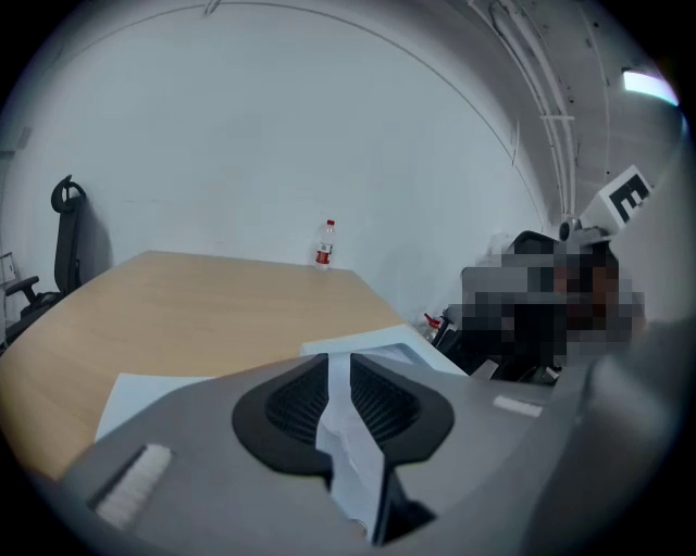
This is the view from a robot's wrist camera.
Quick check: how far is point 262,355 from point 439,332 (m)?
1.099 metres.
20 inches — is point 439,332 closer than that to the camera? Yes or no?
No.
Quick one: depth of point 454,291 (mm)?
1325 millimetres.
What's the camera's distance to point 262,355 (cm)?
25.3 centimetres.
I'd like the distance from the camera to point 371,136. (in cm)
62.5 centimetres.
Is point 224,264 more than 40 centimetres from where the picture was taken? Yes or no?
Yes.
